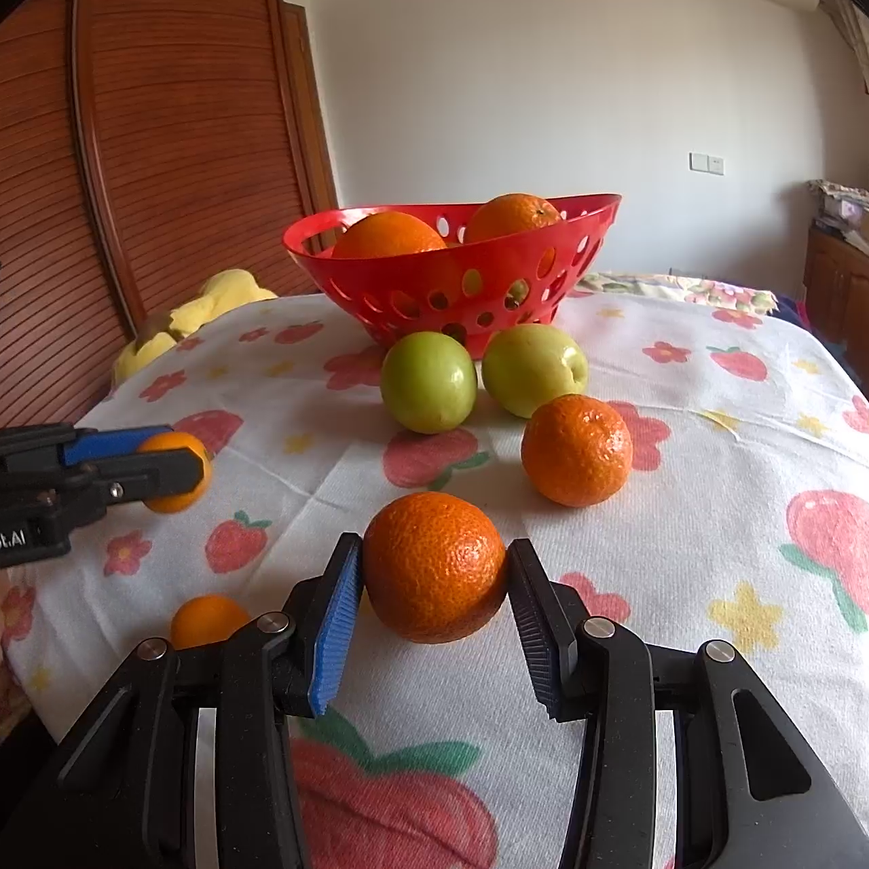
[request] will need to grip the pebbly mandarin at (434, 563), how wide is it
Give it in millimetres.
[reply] 38 mm
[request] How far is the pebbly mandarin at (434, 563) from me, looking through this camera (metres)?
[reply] 0.100 m
